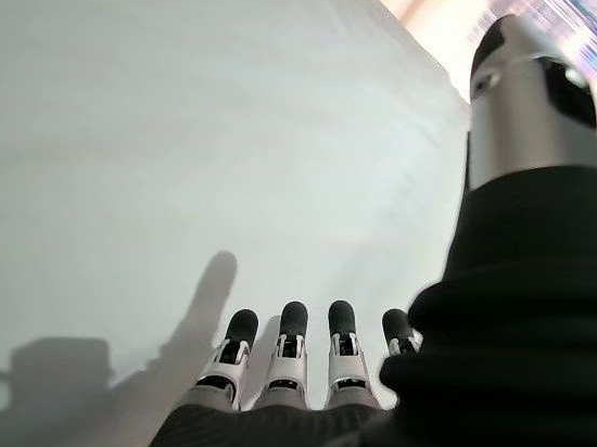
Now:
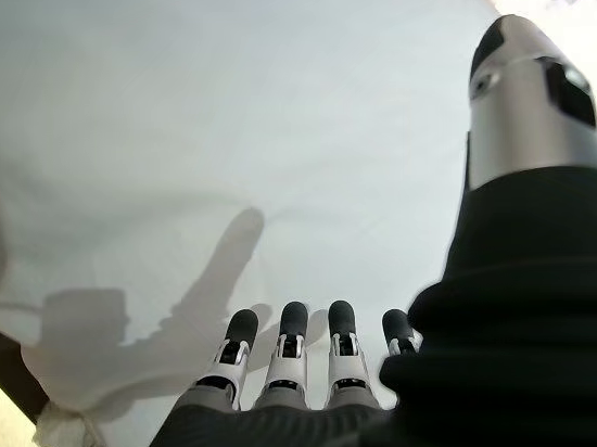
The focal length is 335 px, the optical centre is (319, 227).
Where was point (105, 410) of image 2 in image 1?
out of view
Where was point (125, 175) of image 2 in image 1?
out of view
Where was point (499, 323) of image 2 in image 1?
on the gripper
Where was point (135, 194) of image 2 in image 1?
out of view
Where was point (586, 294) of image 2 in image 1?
on the gripper
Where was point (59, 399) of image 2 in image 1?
out of view
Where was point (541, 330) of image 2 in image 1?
on the gripper
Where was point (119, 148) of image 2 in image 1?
out of view
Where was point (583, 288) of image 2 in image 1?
on the gripper
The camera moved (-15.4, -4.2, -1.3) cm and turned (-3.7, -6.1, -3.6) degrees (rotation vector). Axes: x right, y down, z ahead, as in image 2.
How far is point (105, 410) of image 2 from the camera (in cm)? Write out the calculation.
Match in image 1: out of view, so can't triangulate
Depth ≈ 14.0 cm
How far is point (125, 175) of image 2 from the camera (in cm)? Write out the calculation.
Match in image 1: out of view, so can't triangulate
Depth ≈ 17.0 cm
